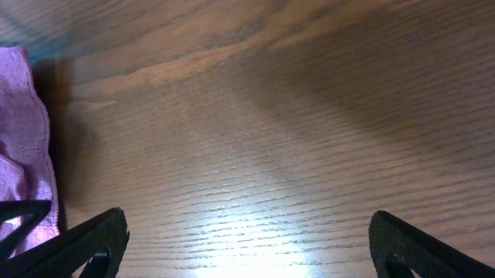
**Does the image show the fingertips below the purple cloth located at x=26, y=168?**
yes

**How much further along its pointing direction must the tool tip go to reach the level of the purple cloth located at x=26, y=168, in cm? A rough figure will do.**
approx. 13 centimeters

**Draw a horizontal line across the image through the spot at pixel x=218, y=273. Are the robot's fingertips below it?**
no

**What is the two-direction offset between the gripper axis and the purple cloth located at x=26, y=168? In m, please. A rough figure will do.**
0.21 meters left, 0.05 meters down

